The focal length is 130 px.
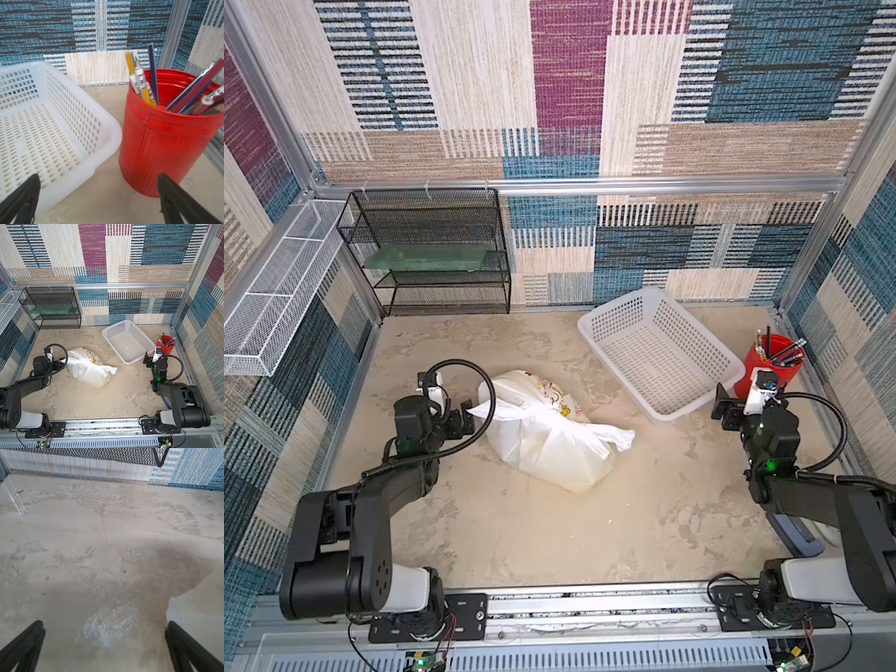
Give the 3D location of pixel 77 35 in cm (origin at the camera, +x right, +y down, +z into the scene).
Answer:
(-11.4, -23.0, 39.6)

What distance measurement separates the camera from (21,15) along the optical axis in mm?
333

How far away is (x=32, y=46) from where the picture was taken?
0.382 metres

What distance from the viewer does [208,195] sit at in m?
0.236

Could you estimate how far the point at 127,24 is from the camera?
0.413m

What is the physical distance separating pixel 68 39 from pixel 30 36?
0.382 feet

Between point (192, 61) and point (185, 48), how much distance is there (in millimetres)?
47

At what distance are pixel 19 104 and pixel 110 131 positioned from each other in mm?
327

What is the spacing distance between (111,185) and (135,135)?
0.356 ft

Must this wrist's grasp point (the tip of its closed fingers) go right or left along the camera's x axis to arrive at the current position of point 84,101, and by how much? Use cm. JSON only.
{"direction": "left", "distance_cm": 4.1}

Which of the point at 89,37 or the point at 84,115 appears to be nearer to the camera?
the point at 84,115

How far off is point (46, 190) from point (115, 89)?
1.224 feet

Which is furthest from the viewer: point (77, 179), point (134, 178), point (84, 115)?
point (84, 115)

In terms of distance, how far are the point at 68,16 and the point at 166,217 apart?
46.2 cm

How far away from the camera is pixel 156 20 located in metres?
0.423

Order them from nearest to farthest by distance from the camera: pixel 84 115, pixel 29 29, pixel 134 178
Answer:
pixel 134 178
pixel 84 115
pixel 29 29

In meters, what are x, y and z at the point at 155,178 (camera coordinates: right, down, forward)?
(0.058, 0.085, 0.180)

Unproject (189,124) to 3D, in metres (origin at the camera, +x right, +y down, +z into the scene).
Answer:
(0.069, 0.011, 0.121)

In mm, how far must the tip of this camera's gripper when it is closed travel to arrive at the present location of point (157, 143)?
77

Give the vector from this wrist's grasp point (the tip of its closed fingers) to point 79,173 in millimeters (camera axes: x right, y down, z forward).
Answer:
(-24, 9, 32)

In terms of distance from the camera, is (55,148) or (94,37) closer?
(55,148)

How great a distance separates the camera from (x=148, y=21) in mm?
422

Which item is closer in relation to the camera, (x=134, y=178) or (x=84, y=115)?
(x=134, y=178)

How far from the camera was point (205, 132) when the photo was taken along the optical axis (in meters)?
0.129

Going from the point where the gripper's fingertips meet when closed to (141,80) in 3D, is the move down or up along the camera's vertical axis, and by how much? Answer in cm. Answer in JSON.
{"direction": "up", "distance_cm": 7.8}

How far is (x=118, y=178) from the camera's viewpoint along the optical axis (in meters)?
0.222

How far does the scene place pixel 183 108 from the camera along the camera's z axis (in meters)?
0.154
